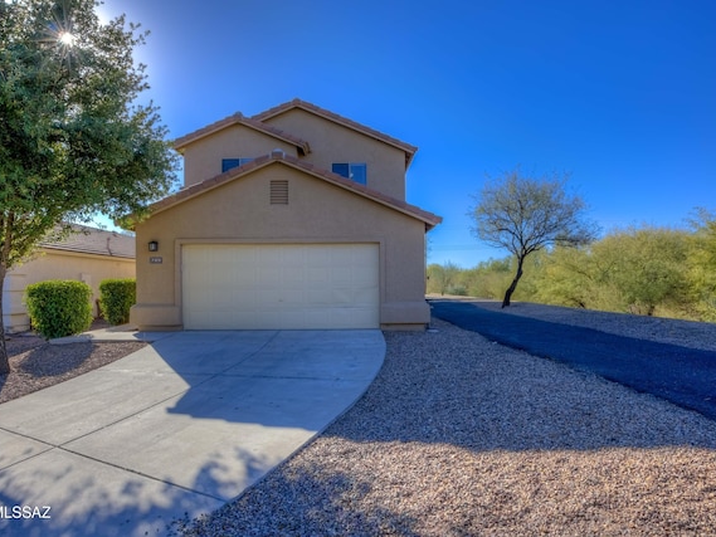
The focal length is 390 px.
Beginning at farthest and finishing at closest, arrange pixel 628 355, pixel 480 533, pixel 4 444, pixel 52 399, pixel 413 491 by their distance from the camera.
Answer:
pixel 628 355 > pixel 52 399 > pixel 4 444 > pixel 413 491 > pixel 480 533

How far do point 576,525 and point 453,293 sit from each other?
44.7 m

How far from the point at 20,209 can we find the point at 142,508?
562 cm

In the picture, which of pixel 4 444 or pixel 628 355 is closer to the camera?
pixel 4 444

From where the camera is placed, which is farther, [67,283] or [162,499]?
[67,283]

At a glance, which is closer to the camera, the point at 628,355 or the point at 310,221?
the point at 628,355

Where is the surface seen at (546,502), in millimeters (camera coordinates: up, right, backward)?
(-1789, 1439, -3023)

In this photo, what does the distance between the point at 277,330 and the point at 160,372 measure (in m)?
3.83

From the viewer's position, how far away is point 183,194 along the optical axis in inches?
400

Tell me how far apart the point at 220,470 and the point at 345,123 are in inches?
536

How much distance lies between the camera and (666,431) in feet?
13.8

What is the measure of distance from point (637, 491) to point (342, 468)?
2392 millimetres

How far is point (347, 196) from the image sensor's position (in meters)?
10.5

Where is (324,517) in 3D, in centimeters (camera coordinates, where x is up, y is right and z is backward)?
(-188, -26, -292)

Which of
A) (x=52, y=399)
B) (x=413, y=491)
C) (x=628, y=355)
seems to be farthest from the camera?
(x=628, y=355)

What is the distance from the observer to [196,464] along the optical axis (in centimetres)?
370

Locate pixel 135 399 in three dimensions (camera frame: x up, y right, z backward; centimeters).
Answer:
(-193, -329, -559)

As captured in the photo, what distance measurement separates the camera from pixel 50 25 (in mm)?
6459

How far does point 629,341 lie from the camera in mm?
9953

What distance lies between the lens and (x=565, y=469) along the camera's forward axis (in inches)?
137

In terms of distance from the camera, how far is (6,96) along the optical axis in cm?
523

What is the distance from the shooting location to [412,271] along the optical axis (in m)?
10.4

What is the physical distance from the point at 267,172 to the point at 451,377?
7133 mm
